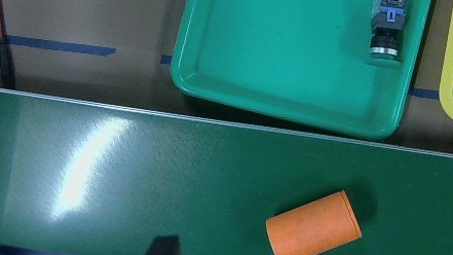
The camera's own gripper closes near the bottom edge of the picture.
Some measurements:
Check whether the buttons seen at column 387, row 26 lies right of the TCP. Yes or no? Yes.
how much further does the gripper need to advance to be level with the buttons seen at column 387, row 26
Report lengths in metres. About 0.341 metres along the axis.
